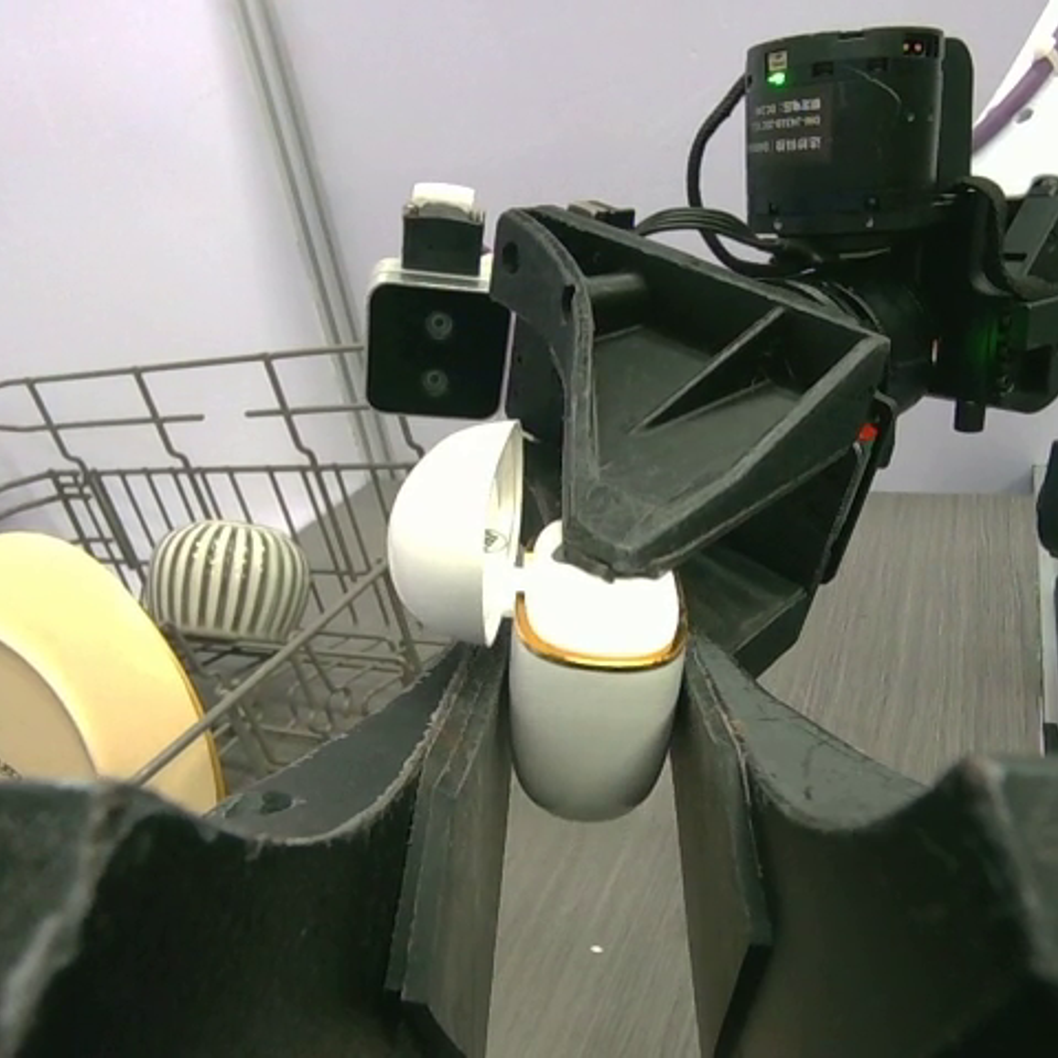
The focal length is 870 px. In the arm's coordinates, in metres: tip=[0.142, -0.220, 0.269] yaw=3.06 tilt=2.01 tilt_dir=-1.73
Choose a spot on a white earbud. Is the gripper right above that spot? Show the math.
White earbud: at (596, 644)
Going straight down, the gripper lands at: (591, 639)
Error right in the image ≈ 0.004 m
Error up in the image ≈ -0.032 m
Image right, in the arm's axes = (cos(yaw), sin(yaw)) = (cos(3.06), sin(3.06)) = (-0.997, 0.082)
Image up, in the arm's axes = (-sin(yaw), cos(yaw)) = (-0.082, -0.997)
Move = error right * image right + error up * image up = 0.004 * (-0.997, 0.082) + (-0.032) * (-0.082, -0.997) = (-0.001, 0.032) m
Goal = tip + move = (0.142, -0.220) + (-0.001, 0.032) = (0.141, -0.188) m
Length of the move = sqrt((-0.001)^2 + 0.032^2) = 0.032 m
Lined up (within 0.02 m)? 0.032 >= 0.02, so no
